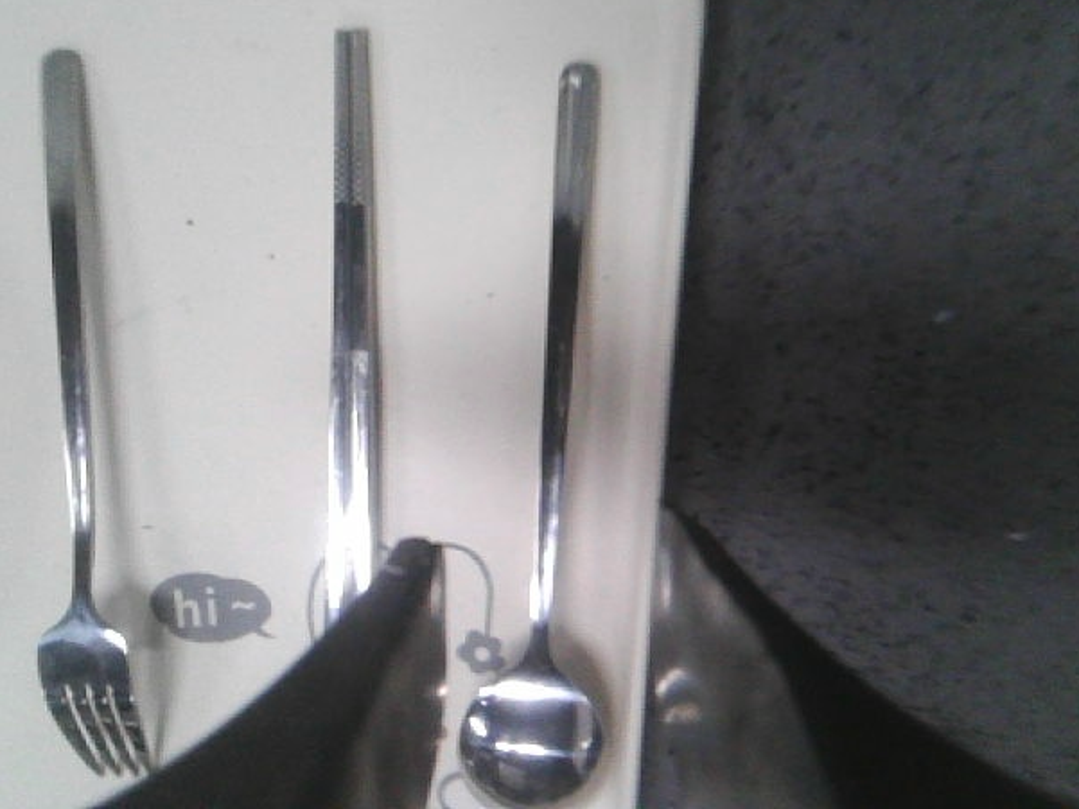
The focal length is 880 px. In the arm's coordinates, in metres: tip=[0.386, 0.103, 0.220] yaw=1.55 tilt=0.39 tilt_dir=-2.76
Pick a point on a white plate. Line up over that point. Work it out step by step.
White plate: pixel (207, 45)
Going straight down, the gripper lands at: (623, 484)
Offset right in the image: about -0.099 m
Offset up in the image: about 0.111 m
Image right, in the arm's axes = (cos(yaw), sin(yaw)) = (cos(1.55), sin(1.55)) = (0.021, 1.000)
Image up, in the arm's axes = (-sin(yaw), cos(yaw)) = (-1.000, 0.021)
Move = offset right * image right + offset up * image up = -0.099 * (0.021, 1.000) + 0.111 * (-1.000, 0.021) = (-0.113, -0.097) m
Target = tip + move = (0.386, 0.103) + (-0.113, -0.097) = (0.273, 0.006) m
Length of the move = sqrt((-0.113)^2 + (-0.097)^2) = 0.149 m
Lined up already (within 0.02 m)? 0.149 >= 0.02, so no
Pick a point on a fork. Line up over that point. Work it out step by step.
Fork: pixel (83, 655)
Going straight down, the gripper lands at: (623, 484)
Offset right in the image: about -0.132 m
Offset up in the image: about -0.039 m
Image right, in the arm's axes = (cos(yaw), sin(yaw)) = (cos(1.55), sin(1.55)) = (0.021, 1.000)
Image up, in the arm's axes = (-sin(yaw), cos(yaw)) = (-1.000, 0.021)
Move = offset right * image right + offset up * image up = -0.132 * (0.021, 1.000) + (-0.039) * (-1.000, 0.021) = (0.036, -0.133) m
Target = tip + move = (0.386, 0.103) + (0.036, -0.133) = (0.422, -0.030) m
Length of the move = sqrt(0.036^2 + (-0.133)^2) = 0.138 m
Lined up already (within 0.02 m)? 0.138 >= 0.02, so no
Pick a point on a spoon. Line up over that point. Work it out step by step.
Spoon: pixel (530, 732)
Going straight down, the gripper lands at: (623, 484)
Offset right in the image: about -0.024 m
Offset up in the image: about -0.061 m
Image right, in the arm's axes = (cos(yaw), sin(yaw)) = (cos(1.55), sin(1.55)) = (0.021, 1.000)
Image up, in the arm's axes = (-sin(yaw), cos(yaw)) = (-1.000, 0.021)
Move = offset right * image right + offset up * image up = -0.024 * (0.021, 1.000) + (-0.061) * (-1.000, 0.021) = (0.060, -0.025) m
Target = tip + move = (0.386, 0.103) + (0.060, -0.025) = (0.446, 0.078) m
Length of the move = sqrt(0.060^2 + (-0.025)^2) = 0.065 m
Lined up already (within 0.02 m)? 0.065 >= 0.02, so no
